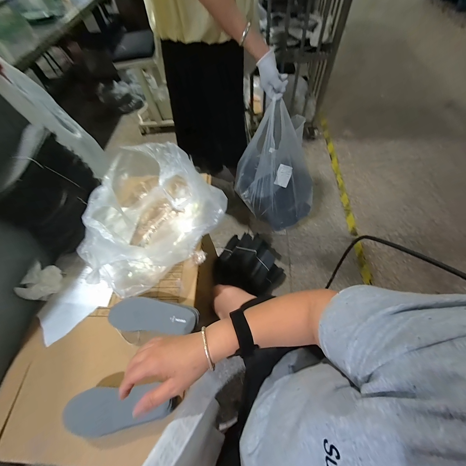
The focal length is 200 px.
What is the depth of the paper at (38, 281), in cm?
53.0
